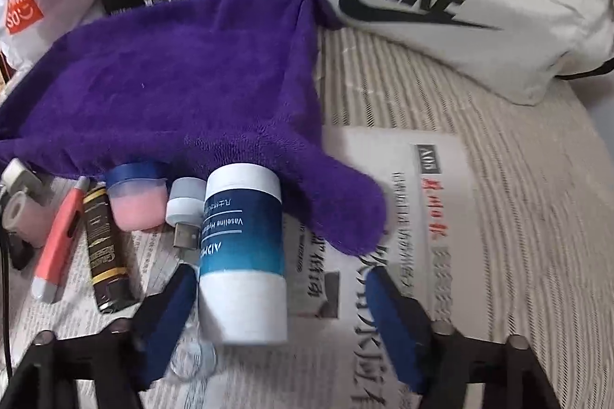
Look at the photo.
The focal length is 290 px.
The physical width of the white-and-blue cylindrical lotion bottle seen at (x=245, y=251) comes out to 3.4cm.
